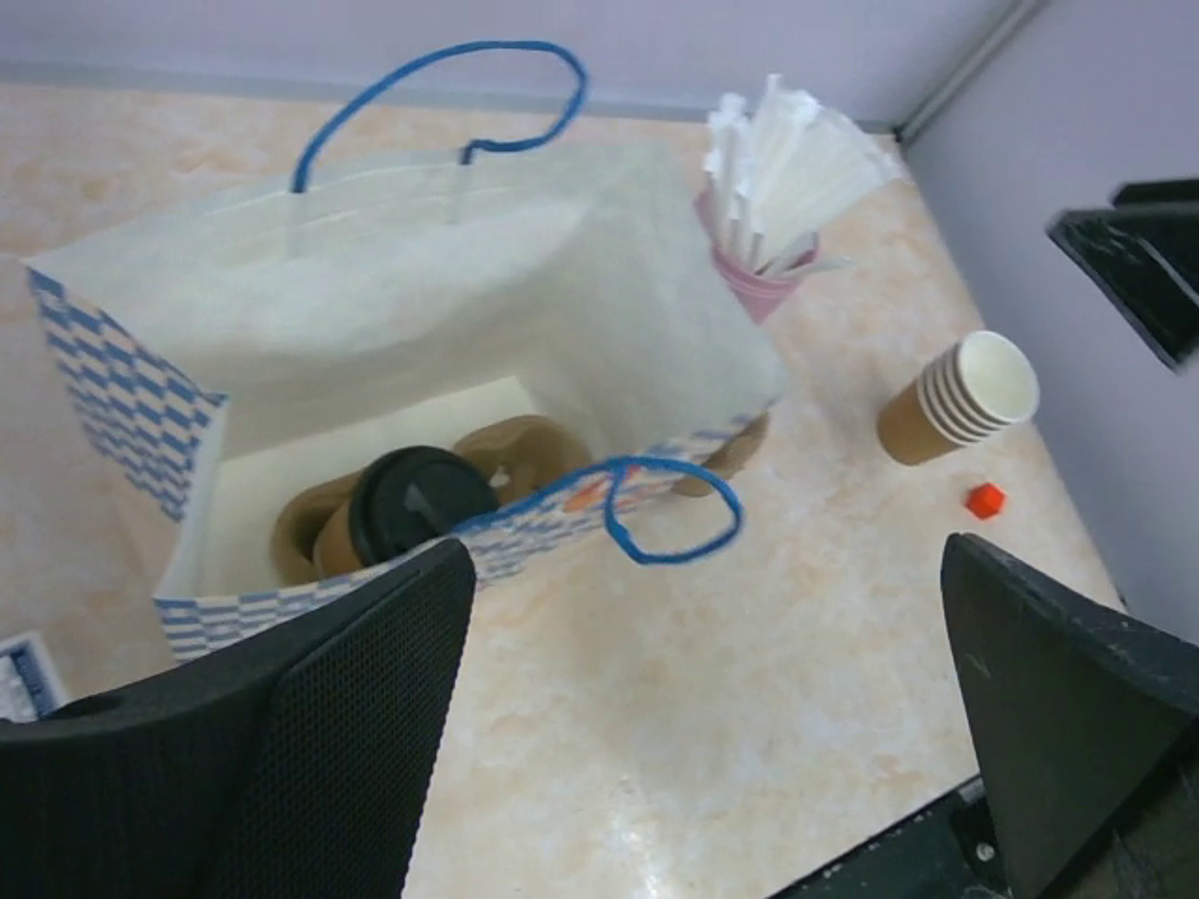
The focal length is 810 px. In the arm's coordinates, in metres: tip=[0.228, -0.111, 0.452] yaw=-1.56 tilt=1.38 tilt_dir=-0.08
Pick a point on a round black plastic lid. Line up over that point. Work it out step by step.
Round black plastic lid: at (422, 502)
Spot straight below the gripper: (396, 783)
Gap right in the picture ≈ -0.026 m (measured in the arm's xy plane; from this camera angle, the point appears right of the landing spot)
Gap up in the picture ≈ 0.129 m
Picture right, in the arm's axes = (cos(yaw), sin(yaw)) = (cos(-1.56), sin(-1.56)) = (0.011, -1.000)
Picture up, in the arm's axes = (-sin(yaw), cos(yaw)) = (1.000, 0.011)
Move = gap right * picture right + gap up * picture up = -0.026 * (0.011, -1.000) + 0.129 * (1.000, 0.011) = (0.129, 0.027) m
New position = tip + move = (0.228, -0.111) + (0.129, 0.027) = (0.357, -0.084) m
Distance to move = sqrt(0.129^2 + 0.027^2) = 0.132 m
Lined up before moving (within 0.02 m)? 0.132 >= 0.02, so no
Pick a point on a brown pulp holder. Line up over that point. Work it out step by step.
Brown pulp holder: at (525, 452)
Spot straight below the gripper: (396, 783)
Gap right in the picture ≈ 0.042 m
Gap up in the picture ≈ 0.213 m
Picture right, in the arm's axes = (cos(yaw), sin(yaw)) = (cos(-1.56), sin(-1.56)) = (0.011, -1.000)
Picture up, in the arm's axes = (-sin(yaw), cos(yaw)) = (1.000, 0.011)
Move = gap right * picture right + gap up * picture up = 0.042 * (0.011, -1.000) + 0.213 * (1.000, 0.011) = (0.213, -0.040) m
New position = tip + move = (0.228, -0.111) + (0.213, -0.040) = (0.441, -0.151) m
Distance to move = sqrt(0.213^2 + (-0.040)^2) = 0.217 m
Lined up before moving (within 0.02 m)? 0.217 >= 0.02, so no
